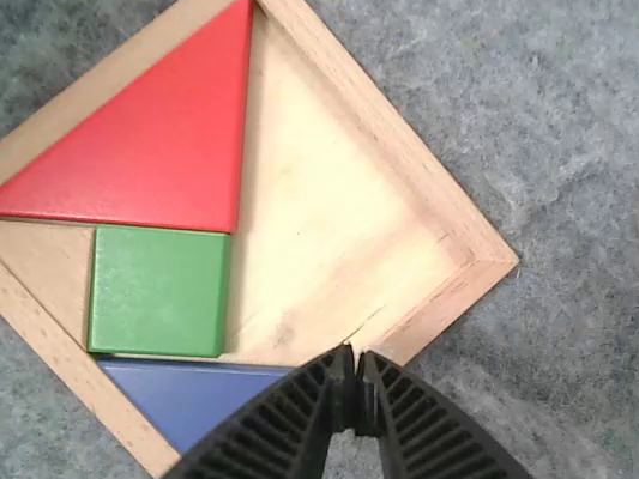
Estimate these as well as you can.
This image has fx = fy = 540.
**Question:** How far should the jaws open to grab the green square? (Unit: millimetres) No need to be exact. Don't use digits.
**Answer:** Thirty-seven millimetres.

